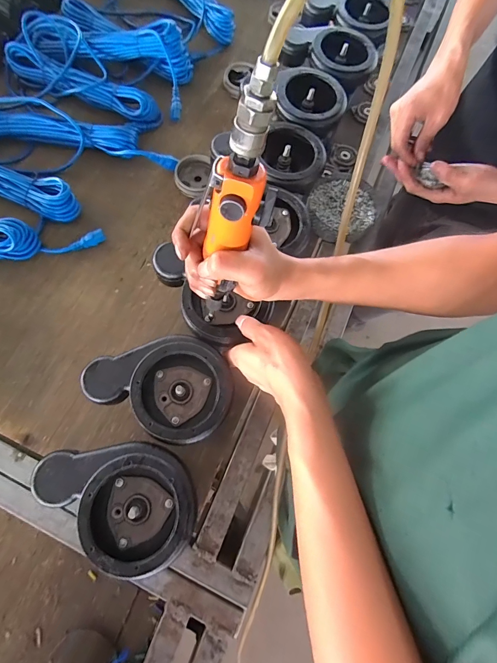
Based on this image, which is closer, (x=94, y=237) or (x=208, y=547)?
(x=208, y=547)

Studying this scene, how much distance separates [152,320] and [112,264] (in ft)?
0.436

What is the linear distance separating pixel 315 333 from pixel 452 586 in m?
0.424

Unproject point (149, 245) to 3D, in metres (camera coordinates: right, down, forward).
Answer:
(-0.192, -0.166, 0.636)

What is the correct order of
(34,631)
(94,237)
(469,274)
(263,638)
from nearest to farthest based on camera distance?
(469,274)
(34,631)
(94,237)
(263,638)

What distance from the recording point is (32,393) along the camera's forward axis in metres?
0.536

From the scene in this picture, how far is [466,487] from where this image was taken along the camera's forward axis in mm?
234

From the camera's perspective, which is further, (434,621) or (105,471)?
(105,471)

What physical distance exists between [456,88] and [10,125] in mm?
799

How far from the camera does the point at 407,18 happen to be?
36.66 inches

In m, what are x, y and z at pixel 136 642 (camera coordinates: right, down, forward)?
(-0.155, 0.426, 0.463)

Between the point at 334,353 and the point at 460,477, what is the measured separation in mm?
268

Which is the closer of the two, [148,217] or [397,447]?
[397,447]

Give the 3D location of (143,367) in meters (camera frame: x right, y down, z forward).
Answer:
(-0.122, 0.041, 0.383)

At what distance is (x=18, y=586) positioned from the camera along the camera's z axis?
45.8 cm

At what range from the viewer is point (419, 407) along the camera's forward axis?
0.282 metres

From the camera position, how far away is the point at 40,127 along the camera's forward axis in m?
0.652

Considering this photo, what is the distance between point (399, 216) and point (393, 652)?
856mm

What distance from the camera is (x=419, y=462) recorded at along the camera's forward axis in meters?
0.266

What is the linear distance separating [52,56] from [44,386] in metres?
0.737

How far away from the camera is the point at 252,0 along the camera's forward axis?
92.7 centimetres

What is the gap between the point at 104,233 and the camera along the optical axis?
62.3 cm

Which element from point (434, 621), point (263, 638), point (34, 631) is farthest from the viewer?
point (263, 638)
